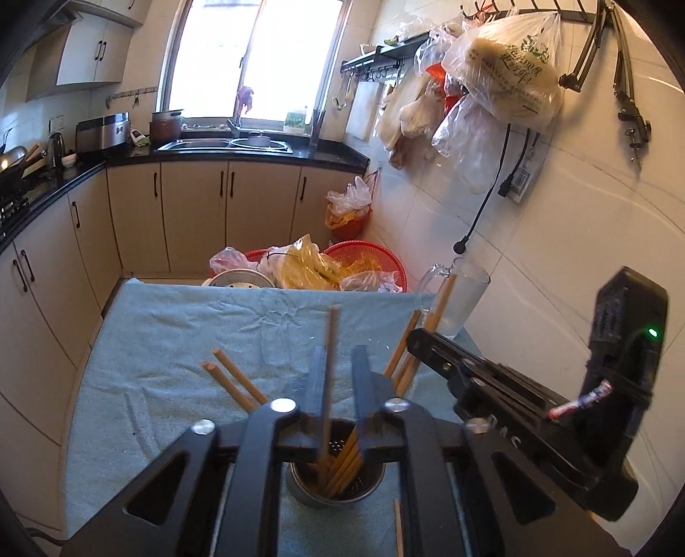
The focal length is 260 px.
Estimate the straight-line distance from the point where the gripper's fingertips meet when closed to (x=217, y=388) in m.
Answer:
0.259

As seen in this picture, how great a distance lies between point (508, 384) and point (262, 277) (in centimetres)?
75.2

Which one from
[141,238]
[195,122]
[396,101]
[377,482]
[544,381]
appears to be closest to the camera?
[377,482]

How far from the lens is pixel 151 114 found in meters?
1.117

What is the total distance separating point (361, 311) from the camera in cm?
50.2

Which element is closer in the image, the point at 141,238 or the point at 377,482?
the point at 377,482

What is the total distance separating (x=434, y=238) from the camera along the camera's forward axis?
80.6 centimetres

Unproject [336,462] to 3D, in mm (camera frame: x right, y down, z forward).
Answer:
(-4, 161, 201)

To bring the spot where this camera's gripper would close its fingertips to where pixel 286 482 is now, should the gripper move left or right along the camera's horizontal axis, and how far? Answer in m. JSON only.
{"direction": "left", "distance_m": 0.060}

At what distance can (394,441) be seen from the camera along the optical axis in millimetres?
68

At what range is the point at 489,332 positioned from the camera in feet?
1.925

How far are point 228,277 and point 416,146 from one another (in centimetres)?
79.2

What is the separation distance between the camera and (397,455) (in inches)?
2.60

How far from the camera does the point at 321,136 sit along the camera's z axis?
1569 mm

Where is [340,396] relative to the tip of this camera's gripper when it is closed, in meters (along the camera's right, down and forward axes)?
(-0.001, 0.120, 0.216)

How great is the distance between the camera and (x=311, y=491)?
0.163 m

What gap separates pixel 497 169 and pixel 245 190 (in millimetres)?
1125

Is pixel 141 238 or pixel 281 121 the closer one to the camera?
pixel 141 238

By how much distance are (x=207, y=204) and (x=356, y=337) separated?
1.152 metres

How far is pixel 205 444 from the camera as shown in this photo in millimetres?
58

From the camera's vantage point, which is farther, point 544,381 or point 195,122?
point 195,122

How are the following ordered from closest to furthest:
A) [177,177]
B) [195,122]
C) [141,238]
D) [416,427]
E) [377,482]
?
[416,427] < [377,482] < [177,177] < [141,238] < [195,122]

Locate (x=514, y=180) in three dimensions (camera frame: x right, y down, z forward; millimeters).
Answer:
(411, -248, 487)

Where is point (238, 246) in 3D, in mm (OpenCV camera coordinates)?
(-577, -220, 1395)

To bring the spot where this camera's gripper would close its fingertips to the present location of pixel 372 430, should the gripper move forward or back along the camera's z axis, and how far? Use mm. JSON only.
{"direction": "back", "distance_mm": 58}

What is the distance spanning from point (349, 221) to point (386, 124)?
0.479m

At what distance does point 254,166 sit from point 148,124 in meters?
0.984
